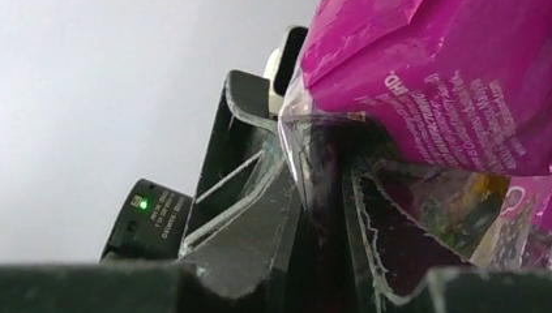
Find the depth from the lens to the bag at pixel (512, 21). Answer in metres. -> Roughly 0.095 metres from the viewpoint.
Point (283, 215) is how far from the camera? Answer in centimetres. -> 10.0 centimetres or so.
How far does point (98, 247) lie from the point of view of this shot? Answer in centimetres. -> I'd say 76.2 centimetres.
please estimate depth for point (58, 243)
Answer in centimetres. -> The depth is 76.3 centimetres.
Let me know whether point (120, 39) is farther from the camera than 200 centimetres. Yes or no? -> No.
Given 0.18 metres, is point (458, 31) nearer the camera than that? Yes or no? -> Yes.
